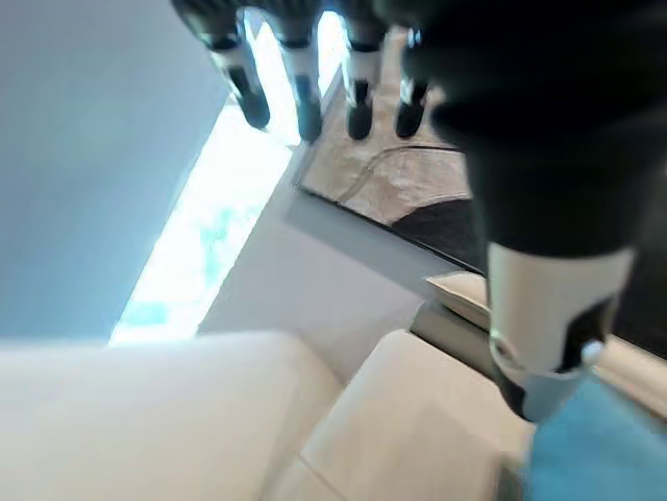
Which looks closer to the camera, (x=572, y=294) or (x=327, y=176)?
(x=572, y=294)

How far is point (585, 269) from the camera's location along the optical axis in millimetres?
71

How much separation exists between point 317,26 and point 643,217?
0.103m

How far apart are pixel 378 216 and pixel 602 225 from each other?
854mm

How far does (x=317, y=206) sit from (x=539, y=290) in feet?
3.094

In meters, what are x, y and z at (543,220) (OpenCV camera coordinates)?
(0.040, -0.009, 0.064)

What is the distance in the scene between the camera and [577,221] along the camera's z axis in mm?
62

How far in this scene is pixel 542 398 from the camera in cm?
11.0

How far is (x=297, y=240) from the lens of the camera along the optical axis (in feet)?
3.340

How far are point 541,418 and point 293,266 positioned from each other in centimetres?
93.1

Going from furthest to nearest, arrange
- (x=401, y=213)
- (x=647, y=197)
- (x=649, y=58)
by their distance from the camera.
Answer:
(x=401, y=213) → (x=647, y=197) → (x=649, y=58)

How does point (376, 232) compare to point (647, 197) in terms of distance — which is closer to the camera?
point (647, 197)

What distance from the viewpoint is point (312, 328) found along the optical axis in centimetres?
98.9

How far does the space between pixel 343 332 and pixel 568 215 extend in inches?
35.74

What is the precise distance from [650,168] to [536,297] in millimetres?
33

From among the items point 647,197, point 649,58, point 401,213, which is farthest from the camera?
point 401,213

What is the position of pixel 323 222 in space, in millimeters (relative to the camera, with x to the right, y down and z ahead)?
(-52, -140, 982)

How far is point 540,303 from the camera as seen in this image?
79mm

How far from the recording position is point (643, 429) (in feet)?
0.675

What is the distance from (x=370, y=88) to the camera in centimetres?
13.9

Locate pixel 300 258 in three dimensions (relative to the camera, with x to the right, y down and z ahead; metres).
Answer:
(-0.125, -0.034, 1.011)

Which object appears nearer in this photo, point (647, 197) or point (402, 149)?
point (647, 197)

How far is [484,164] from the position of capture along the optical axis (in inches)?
2.42
